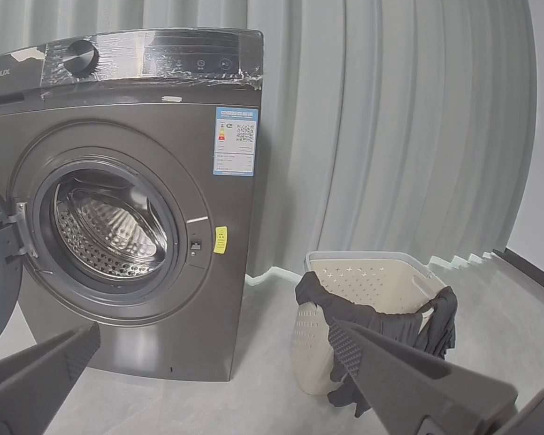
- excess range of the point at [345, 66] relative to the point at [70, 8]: 43.7cm
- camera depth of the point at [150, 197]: 38.3cm
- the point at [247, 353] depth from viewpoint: 74.9cm
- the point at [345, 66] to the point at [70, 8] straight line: 113.7cm
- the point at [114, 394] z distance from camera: 49.1cm
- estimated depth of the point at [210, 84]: 33.2cm
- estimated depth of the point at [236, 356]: 72.8cm
